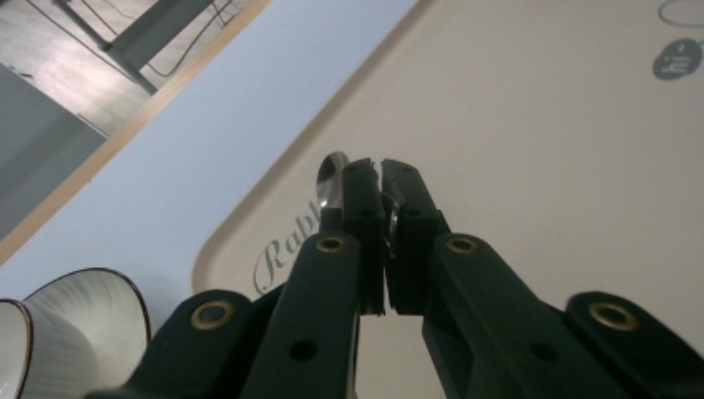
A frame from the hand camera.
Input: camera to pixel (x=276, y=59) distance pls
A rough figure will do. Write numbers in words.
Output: Three hundred fifty-eight millimetres
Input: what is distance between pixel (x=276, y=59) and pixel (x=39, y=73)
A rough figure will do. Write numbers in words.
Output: Three thousand nine hundred seventy-eight millimetres
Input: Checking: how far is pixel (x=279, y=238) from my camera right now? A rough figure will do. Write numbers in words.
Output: Two hundred thirty-one millimetres
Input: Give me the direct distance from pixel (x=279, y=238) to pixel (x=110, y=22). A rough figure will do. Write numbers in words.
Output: Three thousand four hundred seven millimetres
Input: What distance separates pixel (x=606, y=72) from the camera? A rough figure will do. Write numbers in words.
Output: Two hundred four millimetres
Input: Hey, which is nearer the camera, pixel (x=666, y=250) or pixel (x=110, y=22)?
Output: Pixel (x=666, y=250)
